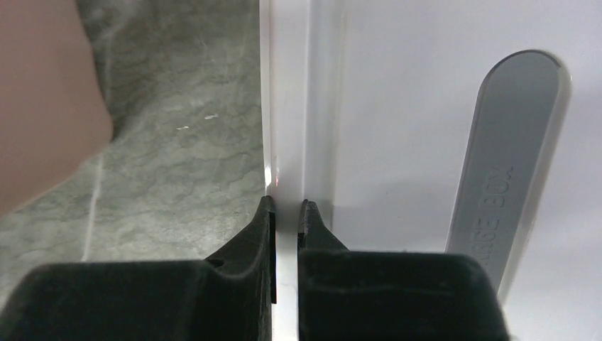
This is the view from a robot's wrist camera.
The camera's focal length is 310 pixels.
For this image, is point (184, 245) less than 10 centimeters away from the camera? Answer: no
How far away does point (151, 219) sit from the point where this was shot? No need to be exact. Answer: 18 centimeters
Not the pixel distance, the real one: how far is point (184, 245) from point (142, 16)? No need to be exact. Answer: 13 centimeters
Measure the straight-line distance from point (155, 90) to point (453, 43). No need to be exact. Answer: 15 centimeters
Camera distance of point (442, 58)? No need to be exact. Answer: 15 centimeters
